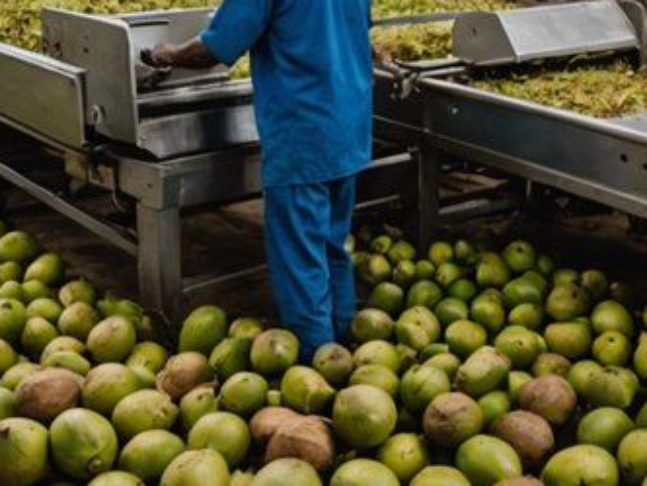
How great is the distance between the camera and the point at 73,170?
4346 mm

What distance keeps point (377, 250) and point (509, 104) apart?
3.16 ft

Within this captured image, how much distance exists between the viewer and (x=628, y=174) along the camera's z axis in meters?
2.94

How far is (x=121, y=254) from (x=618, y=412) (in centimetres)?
336

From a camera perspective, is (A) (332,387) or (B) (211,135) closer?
(A) (332,387)

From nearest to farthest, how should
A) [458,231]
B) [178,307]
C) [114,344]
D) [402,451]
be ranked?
[402,451] → [114,344] → [178,307] → [458,231]

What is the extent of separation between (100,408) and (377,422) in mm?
804

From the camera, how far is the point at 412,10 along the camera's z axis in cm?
557

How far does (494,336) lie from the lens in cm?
347

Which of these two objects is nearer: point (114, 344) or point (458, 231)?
point (114, 344)

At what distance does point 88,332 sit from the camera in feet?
11.7

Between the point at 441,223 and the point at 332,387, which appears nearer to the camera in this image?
the point at 332,387

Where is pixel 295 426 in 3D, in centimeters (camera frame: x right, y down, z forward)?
(-6, 48, 272)

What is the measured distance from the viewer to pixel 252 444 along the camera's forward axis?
2.91 m

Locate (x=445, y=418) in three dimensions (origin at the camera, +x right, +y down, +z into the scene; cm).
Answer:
(35, 49, 276)

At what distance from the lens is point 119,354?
337 cm

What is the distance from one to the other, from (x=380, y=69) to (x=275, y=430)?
1.79 metres

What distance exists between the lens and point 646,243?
5090mm

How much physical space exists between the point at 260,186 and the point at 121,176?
1.73ft

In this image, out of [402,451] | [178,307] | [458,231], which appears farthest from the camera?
[458,231]

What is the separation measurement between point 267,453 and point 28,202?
13.9 ft

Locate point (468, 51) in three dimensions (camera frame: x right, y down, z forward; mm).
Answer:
(597, -783, 3895)

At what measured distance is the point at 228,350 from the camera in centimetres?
325
